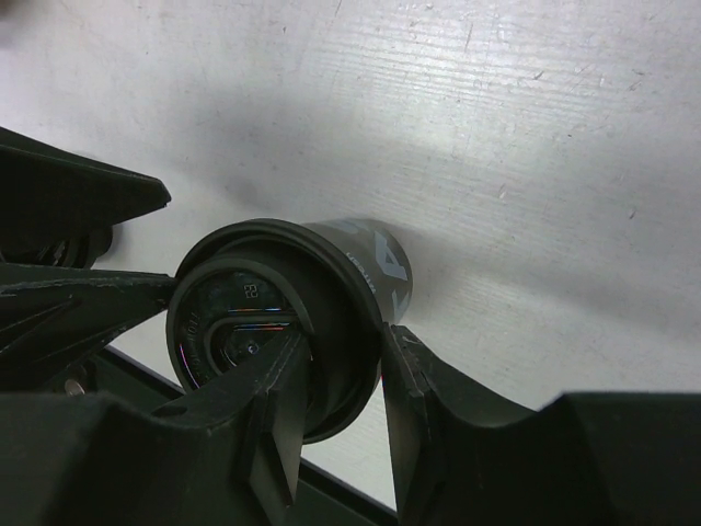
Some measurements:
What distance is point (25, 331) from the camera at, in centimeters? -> It's about 14.3 cm away.
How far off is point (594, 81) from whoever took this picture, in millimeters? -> Roughly 177 mm from the viewpoint.
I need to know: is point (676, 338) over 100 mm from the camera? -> yes
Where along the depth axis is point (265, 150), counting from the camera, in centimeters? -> I'd estimate 25.5 cm.
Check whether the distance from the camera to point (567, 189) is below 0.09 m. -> no
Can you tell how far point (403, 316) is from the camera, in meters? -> I'd estimate 0.243 m.
